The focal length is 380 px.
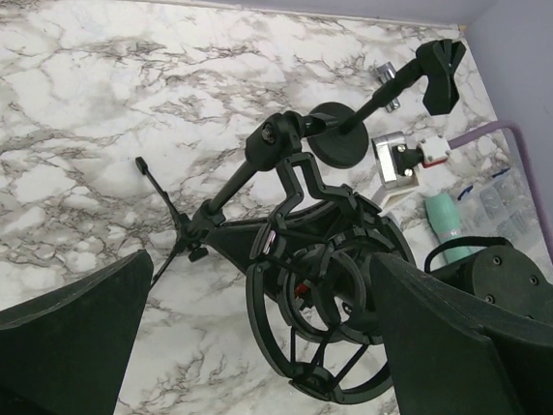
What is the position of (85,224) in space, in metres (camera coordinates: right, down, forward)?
(-0.212, 0.019, 0.419)

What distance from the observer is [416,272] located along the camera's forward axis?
11.7cm

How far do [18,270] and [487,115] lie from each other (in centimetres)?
85.0

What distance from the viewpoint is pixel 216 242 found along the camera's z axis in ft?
1.015

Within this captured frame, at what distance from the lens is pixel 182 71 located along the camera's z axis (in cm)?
52.3

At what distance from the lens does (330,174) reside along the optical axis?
1.887 feet

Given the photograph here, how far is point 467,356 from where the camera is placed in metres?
0.074

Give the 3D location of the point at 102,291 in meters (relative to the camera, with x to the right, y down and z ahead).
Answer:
(-0.050, 0.024, 0.108)

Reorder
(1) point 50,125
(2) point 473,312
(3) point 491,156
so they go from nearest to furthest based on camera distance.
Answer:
(2) point 473,312
(1) point 50,125
(3) point 491,156

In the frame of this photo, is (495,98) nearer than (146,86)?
No

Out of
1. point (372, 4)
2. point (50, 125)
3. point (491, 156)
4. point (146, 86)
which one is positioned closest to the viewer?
point (50, 125)

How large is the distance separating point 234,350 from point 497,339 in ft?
1.363

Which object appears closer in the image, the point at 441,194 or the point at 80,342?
the point at 80,342

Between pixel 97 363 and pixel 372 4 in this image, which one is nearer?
pixel 97 363

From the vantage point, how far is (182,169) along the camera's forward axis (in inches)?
18.98

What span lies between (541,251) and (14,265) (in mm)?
860

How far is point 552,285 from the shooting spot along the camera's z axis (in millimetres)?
229

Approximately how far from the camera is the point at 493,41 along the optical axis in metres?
0.815

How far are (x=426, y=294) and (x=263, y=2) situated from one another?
0.625 m

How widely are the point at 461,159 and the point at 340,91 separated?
27.5 cm

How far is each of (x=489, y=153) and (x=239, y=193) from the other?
544 mm

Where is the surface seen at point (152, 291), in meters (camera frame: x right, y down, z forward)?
(-0.141, 0.095, 0.427)

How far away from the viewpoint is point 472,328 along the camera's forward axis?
0.074m
